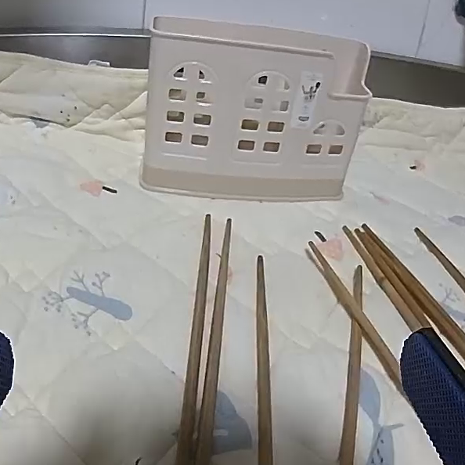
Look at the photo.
Does the beige perforated utensil holder located at (x=251, y=113) surpass 100 mm in width?
Answer: Yes
